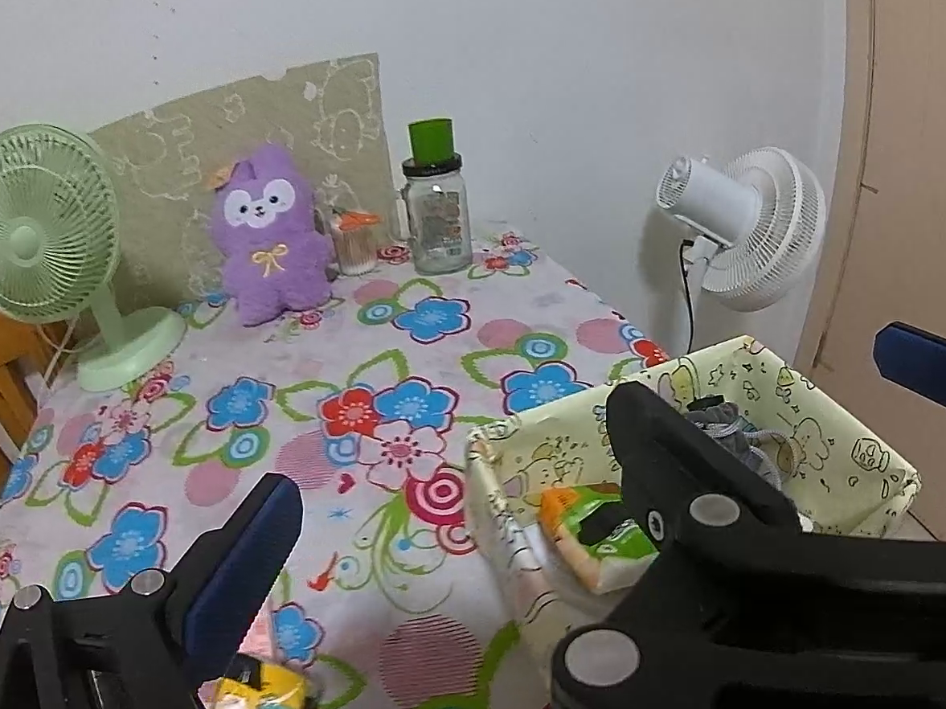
Is the small jar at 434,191 less than 4 cm wide? (Y/N)
N

What should the robot do to move the green lid at 429,137 to where the small jar at 434,191 is? Give the distances along the camera's left/right, up/down and forward/back. Answer in cm. Use signs: + is right and down and forward.
[+0.4, +5.9, +2.6]

